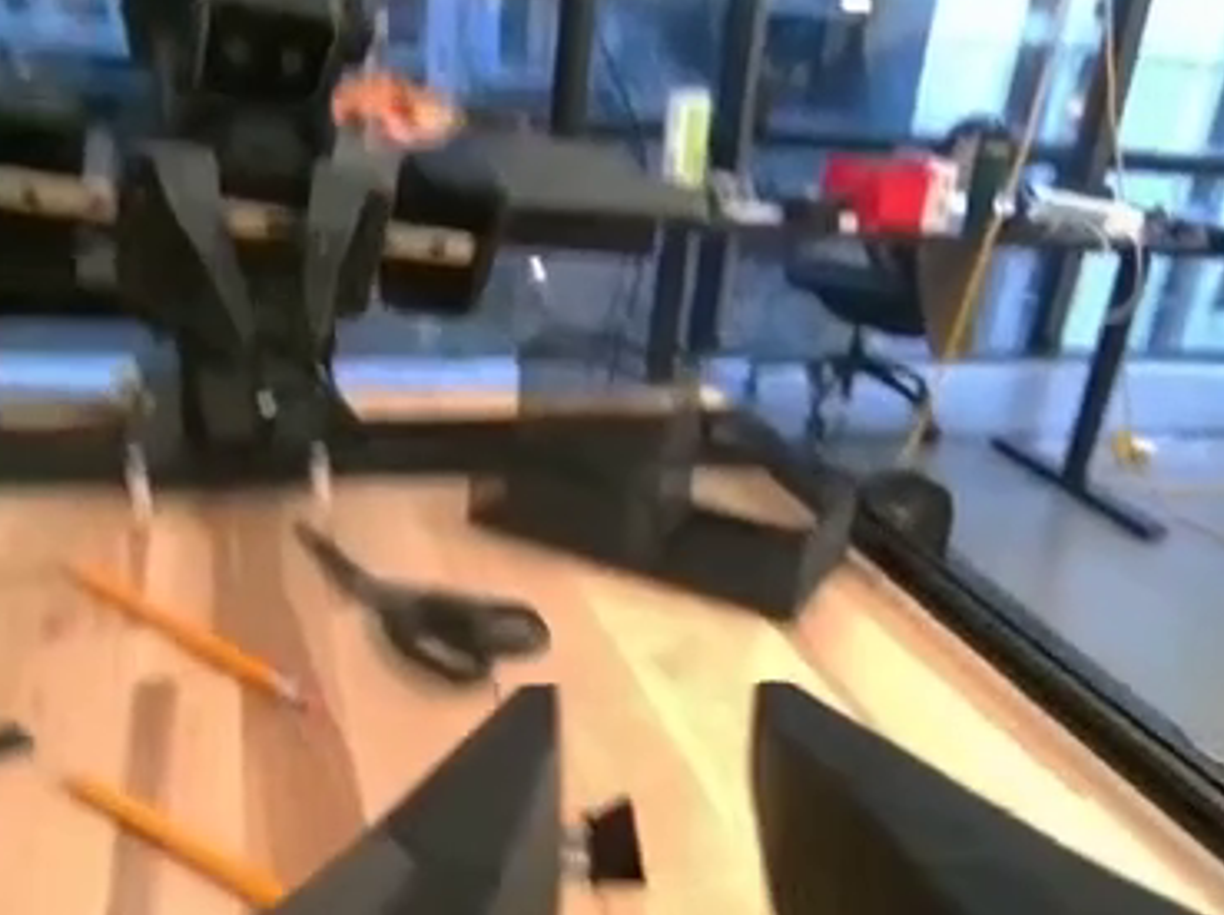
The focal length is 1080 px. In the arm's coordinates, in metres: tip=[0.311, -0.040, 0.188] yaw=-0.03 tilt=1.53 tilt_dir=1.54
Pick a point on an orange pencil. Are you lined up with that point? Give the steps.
Orange pencil: pixel (204, 648)
Where the gripper would land if lowered straight down: below the picture
Error right in the picture ≈ -0.160 m
Error up in the picture ≈ 0.335 m
Picture right, in the arm's axes = (cos(yaw), sin(yaw)) = (cos(-0.03), sin(-0.03)) = (1.000, -0.030)
Picture up, in the arm's axes = (-sin(yaw), cos(yaw)) = (0.030, 1.000)
Move = error right * picture right + error up * picture up = -0.160 * (1.000, -0.030) + 0.335 * (0.030, 1.000) = (-0.150, 0.340) m
Target = tip + move = (0.311, -0.040) + (-0.150, 0.340) = (0.161, 0.300) m
Distance to move = sqrt((-0.150)^2 + 0.340^2) = 0.372 m
Lined up (within 0.02 m)? 0.372 >= 0.02, so no
